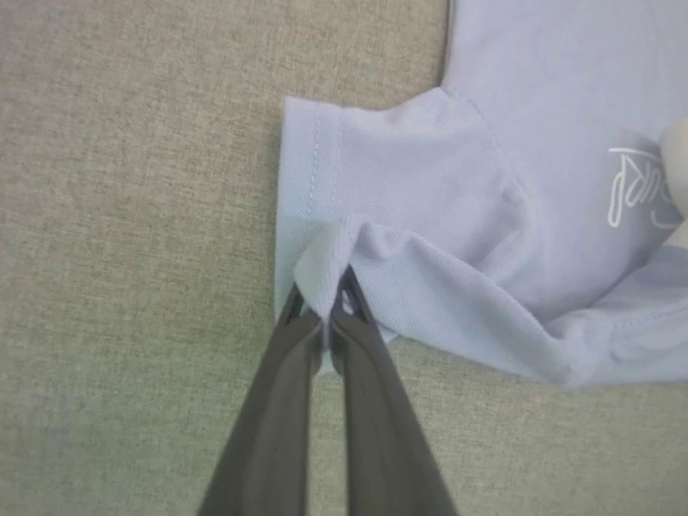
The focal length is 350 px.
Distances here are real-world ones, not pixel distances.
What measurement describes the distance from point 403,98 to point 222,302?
106mm

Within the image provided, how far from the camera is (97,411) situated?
0.112 m

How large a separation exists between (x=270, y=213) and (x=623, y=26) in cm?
21.2

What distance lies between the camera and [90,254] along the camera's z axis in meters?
0.109

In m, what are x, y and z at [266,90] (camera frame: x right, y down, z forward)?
(-0.029, -0.062, 0.126)

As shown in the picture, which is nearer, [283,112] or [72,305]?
[72,305]

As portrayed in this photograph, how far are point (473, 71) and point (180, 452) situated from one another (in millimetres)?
192

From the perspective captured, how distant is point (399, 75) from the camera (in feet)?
0.470

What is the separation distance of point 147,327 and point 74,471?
0.182ft

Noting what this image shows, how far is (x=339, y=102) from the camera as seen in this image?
136 millimetres

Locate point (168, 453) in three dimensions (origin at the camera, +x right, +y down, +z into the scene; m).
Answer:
(-0.062, 0.069, 0.121)

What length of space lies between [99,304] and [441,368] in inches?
5.26

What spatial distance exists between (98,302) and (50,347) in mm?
20

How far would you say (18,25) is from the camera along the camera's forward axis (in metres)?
0.102

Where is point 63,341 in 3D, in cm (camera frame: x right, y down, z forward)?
(-9.0, 2.7, 10.6)

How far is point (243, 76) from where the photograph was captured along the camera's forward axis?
124 millimetres

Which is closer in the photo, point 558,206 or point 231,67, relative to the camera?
point 231,67

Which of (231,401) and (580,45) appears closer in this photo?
(231,401)

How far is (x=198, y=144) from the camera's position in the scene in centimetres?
12.0

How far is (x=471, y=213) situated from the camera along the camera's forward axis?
6.01 inches

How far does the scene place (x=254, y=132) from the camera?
12.6 cm

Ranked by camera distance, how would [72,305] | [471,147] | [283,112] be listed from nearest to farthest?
[72,305] < [283,112] < [471,147]

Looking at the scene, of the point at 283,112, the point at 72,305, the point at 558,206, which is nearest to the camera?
the point at 72,305
